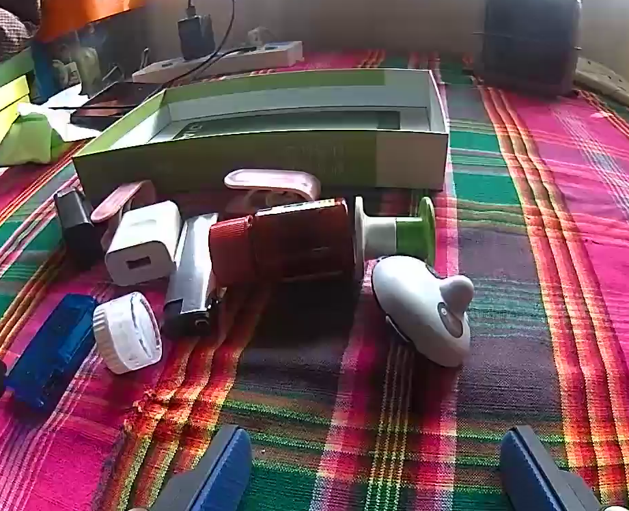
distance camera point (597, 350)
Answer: 12.8 centimetres
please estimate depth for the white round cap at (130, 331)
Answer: 13.5 centimetres
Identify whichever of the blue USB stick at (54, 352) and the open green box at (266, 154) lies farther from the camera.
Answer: the open green box
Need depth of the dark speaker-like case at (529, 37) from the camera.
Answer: 36.4 centimetres
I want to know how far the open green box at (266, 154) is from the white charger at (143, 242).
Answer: 8.6 centimetres
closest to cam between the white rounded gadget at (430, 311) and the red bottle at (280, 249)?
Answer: the white rounded gadget
